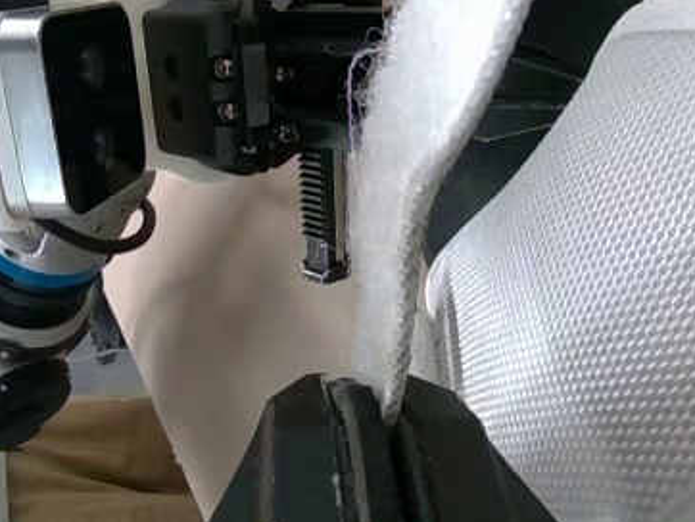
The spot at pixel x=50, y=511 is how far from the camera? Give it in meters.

Roughly 0.724 m.

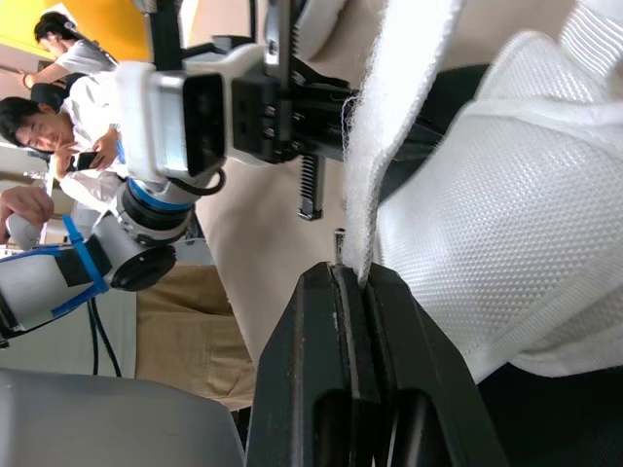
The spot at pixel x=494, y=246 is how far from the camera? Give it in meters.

Roughly 0.112 m.

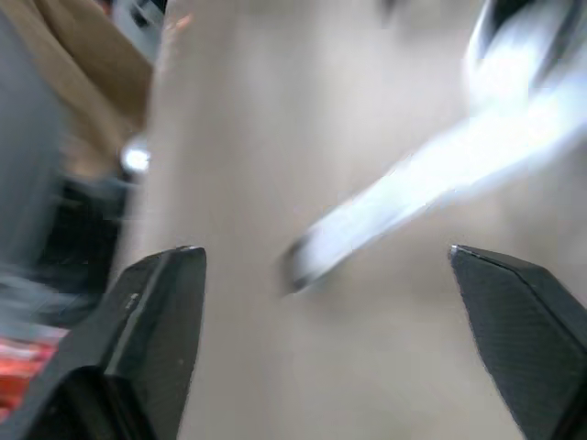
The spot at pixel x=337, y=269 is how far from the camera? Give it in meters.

Roughly 0.136 m.

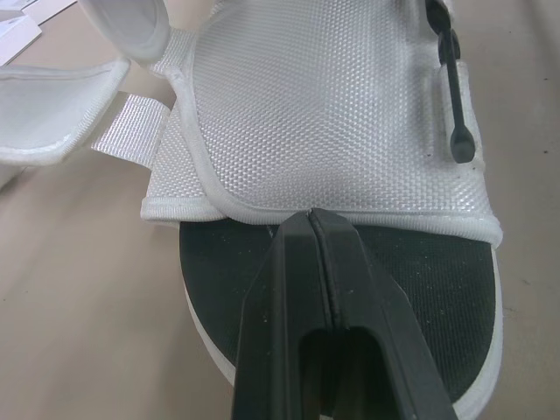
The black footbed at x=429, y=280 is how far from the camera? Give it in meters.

Roughly 0.090 m.

